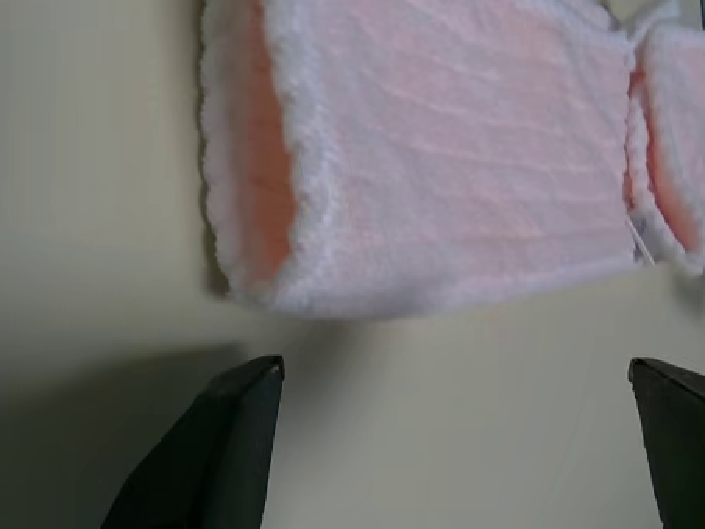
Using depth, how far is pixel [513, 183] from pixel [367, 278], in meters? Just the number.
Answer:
0.084
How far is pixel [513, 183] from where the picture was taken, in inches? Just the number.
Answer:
7.8
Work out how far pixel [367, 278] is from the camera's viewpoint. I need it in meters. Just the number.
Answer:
0.137
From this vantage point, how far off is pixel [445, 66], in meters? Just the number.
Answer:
0.176
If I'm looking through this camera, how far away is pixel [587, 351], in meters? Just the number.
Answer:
0.268
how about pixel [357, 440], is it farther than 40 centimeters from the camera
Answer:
no
